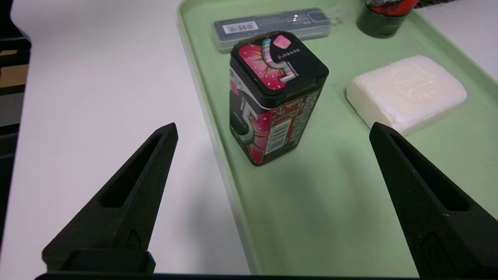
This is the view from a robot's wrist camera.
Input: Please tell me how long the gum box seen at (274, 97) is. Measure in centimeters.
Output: 8.4 cm
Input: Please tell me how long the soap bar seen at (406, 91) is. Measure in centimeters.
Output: 8.8 cm
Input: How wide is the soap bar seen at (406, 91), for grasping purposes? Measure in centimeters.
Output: 6.2 cm
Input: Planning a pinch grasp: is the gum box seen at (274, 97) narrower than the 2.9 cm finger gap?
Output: no
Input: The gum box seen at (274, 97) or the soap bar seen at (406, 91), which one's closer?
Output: the gum box
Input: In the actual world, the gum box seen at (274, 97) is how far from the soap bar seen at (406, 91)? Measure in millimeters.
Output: 148 mm
